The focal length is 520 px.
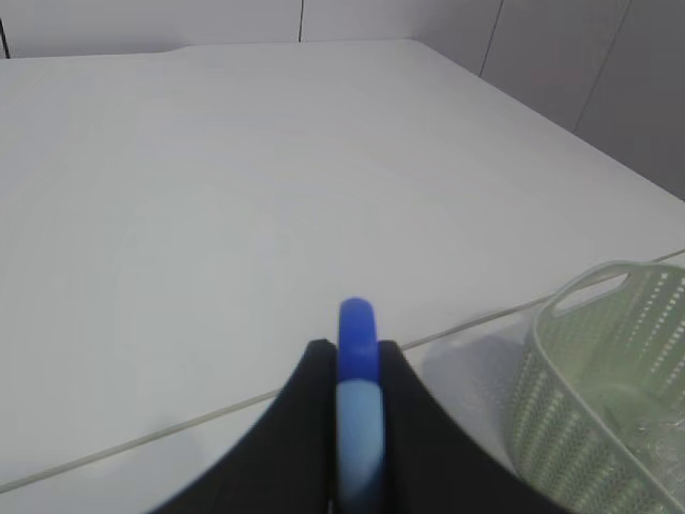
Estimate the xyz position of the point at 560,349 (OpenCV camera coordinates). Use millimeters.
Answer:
(126, 64, 309)

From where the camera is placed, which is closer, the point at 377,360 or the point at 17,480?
the point at 377,360

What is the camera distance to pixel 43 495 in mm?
256

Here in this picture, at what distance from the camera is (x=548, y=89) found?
1.138 metres

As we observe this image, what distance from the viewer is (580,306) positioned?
0.298 metres

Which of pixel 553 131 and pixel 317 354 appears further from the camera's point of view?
pixel 553 131

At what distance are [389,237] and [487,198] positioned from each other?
134 millimetres

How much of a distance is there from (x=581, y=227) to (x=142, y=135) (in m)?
0.444

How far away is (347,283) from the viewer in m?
0.403

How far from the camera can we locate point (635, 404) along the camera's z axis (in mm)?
339

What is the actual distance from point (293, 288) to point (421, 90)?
0.448 metres

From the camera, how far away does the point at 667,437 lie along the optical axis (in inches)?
10.74

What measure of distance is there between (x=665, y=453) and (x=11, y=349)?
37.0cm

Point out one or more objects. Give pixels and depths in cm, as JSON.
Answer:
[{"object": "blue colored glue", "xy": [358, 398], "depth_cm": 8.9}]

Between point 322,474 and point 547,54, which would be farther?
point 547,54

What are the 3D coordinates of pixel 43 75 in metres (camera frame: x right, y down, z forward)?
(-0.349, -0.190, 0.618)

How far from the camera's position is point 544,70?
109.5 centimetres

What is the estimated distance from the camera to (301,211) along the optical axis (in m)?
0.470
